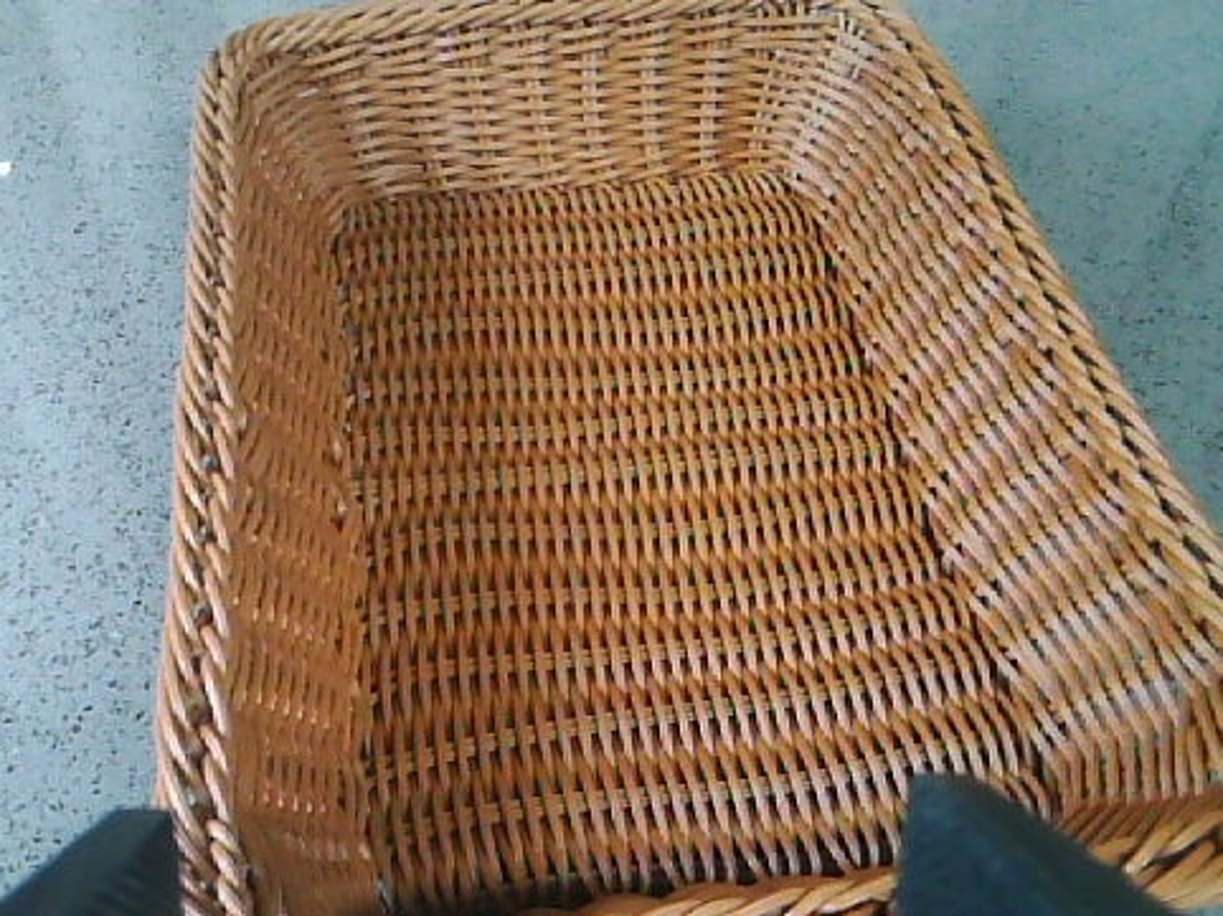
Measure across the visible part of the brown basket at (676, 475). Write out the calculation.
True size ≈ 23.9 cm
Edges: (176, 539), (1137, 413)
Size in pixels = √((1137 - 176)² + (539 - 413)²) = 969 px
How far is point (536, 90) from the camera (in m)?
0.436
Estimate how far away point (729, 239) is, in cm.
43.3
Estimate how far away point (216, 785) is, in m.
0.247
